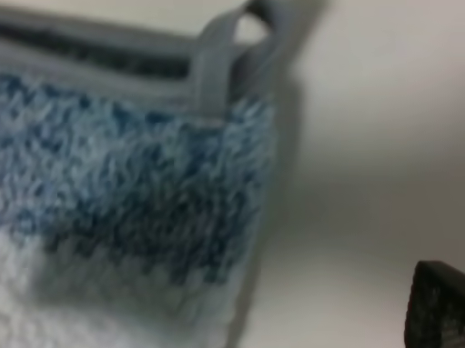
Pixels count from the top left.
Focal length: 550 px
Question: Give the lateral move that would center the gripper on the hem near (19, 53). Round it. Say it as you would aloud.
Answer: Four centimetres to the left

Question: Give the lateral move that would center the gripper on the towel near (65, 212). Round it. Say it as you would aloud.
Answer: Three centimetres to the left

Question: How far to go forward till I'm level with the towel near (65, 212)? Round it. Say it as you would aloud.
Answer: Two centimetres

